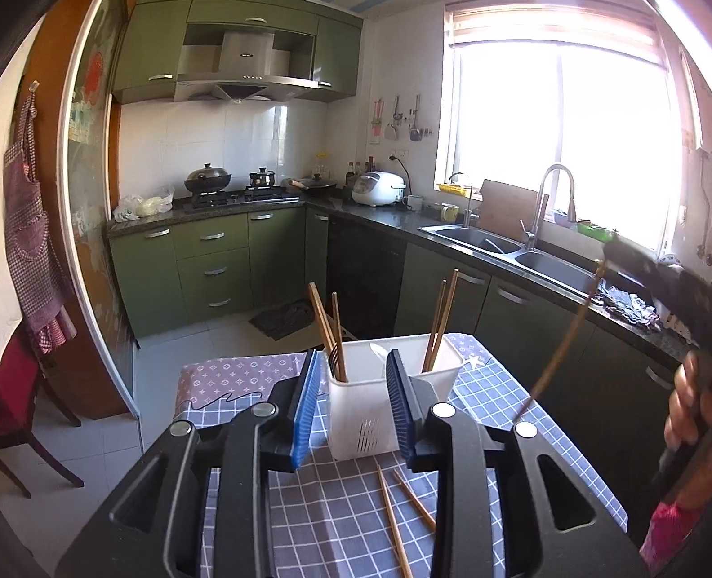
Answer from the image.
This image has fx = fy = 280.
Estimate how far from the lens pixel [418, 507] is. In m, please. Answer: Relative to the camera, pixel [418, 507] sits at a depth of 0.251 metres.
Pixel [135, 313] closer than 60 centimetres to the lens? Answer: no
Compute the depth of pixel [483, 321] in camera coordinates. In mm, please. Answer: Measured from the camera, pixel [483, 321] is 927 millimetres away.
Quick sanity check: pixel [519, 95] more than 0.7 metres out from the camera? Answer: yes
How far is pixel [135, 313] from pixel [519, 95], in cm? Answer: The vector from pixel [135, 313] to pixel [519, 95] has a length of 260.7 centimetres.
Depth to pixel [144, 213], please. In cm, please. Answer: The camera is separated from pixel [144, 213] by 128.1 centimetres.
